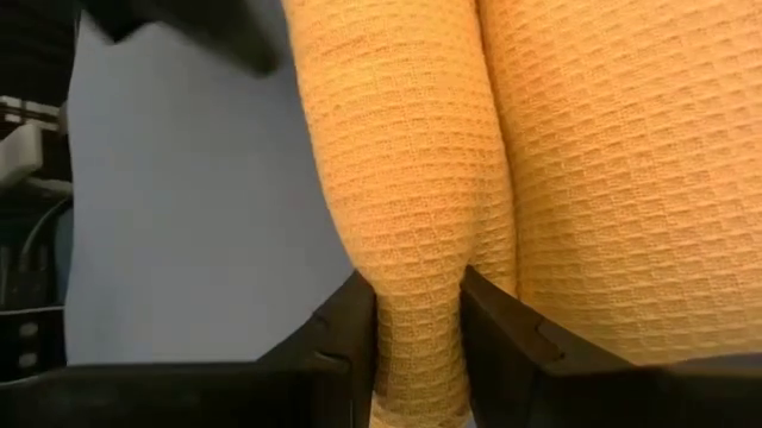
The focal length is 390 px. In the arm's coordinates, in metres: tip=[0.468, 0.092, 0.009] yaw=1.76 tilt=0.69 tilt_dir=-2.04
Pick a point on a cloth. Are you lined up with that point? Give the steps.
Cloth: pixel (536, 126)
Where the gripper would land if lowered straight down: (428, 279)
Error right in the image ≈ 0.031 m
Error up in the image ≈ 0.040 m
Image right, in the arm's axes = (cos(yaw), sin(yaw)) = (cos(1.76), sin(1.76)) = (-0.188, 0.982)
Image up, in the arm's axes = (-sin(yaw), cos(yaw)) = (-0.982, -0.188)
Move = error right * image right + error up * image up = 0.031 * (-0.188, 0.982) + 0.040 * (-0.982, -0.188) = (-0.045, 0.023) m
New position = tip + move = (0.468, 0.092) + (-0.045, 0.023) = (0.423, 0.115) m
Length of the move = sqrt((-0.045)^2 + 0.023^2) = 0.051 m
Lined up (within 0.02 m)? 0.051 >= 0.02, so no
